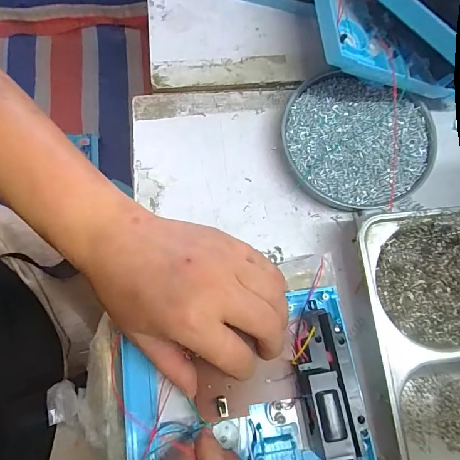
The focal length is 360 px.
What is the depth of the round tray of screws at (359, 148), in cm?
33.2
